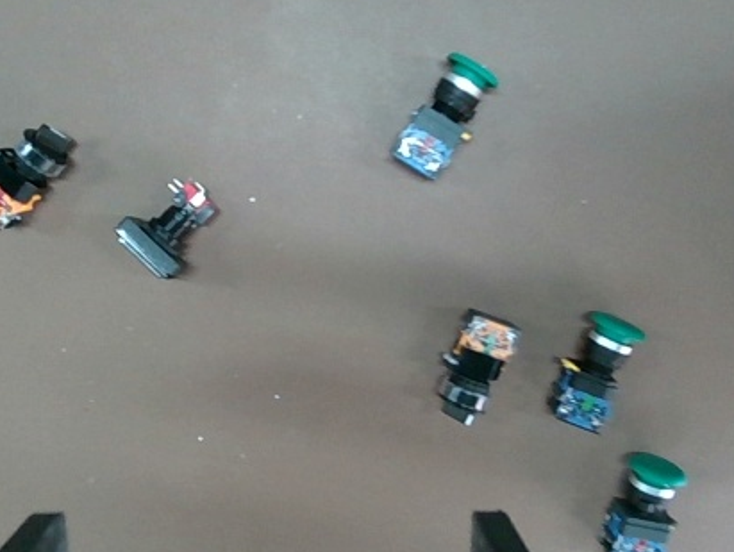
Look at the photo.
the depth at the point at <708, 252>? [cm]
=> 50.0 cm.
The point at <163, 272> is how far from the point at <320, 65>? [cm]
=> 17.8 cm.
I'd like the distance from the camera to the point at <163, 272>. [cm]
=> 46.7 cm.
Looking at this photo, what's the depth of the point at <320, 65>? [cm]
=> 47.3 cm.
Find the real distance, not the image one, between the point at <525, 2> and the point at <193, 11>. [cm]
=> 22.4 cm.
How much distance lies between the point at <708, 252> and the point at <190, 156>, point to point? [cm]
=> 36.9 cm.
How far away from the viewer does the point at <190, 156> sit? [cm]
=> 48.1 cm.
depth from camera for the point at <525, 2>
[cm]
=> 47.0 cm.
